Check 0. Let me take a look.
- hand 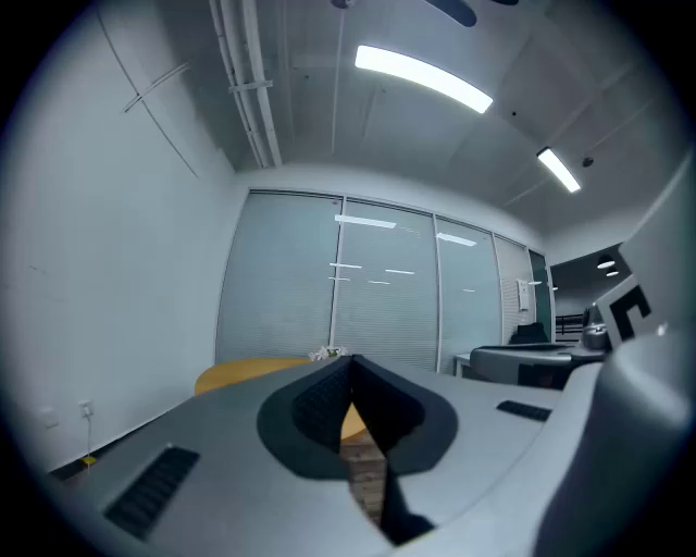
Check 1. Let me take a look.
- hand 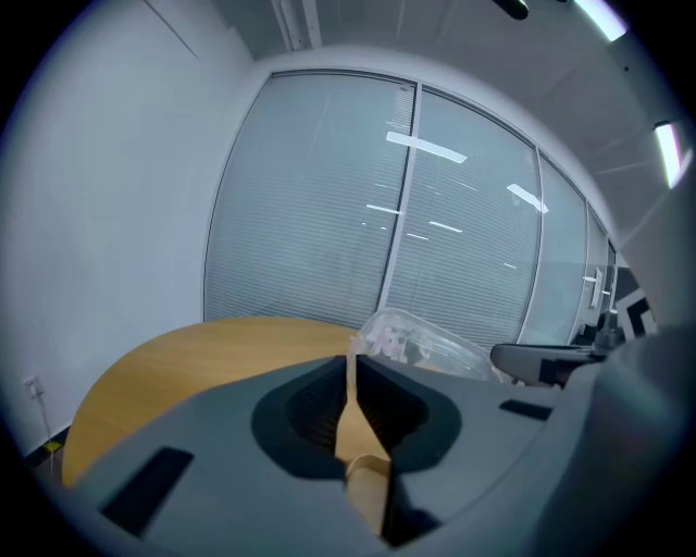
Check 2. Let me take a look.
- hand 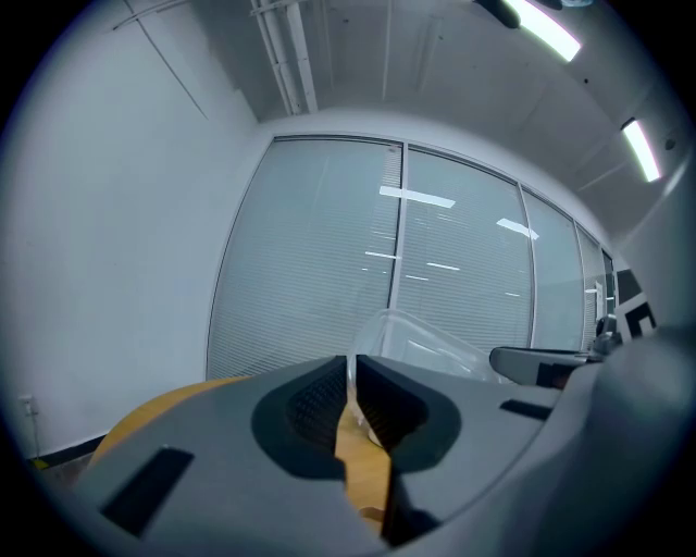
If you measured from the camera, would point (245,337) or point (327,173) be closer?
point (245,337)
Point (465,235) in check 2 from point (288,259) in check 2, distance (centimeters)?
106 centimeters
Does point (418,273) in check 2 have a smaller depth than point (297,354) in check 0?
yep
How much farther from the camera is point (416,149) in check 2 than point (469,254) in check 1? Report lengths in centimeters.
20 centimeters
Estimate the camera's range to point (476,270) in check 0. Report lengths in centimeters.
175 centimeters
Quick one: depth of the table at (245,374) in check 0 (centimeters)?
72 centimeters
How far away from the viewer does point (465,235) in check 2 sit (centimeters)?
87 centimeters
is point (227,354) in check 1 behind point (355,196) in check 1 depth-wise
nope
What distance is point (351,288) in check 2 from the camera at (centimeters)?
84 centimeters
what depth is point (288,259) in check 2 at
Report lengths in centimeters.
87 centimeters
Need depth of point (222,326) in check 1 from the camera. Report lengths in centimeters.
48 centimeters
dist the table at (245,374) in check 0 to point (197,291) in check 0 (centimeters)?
85 centimeters
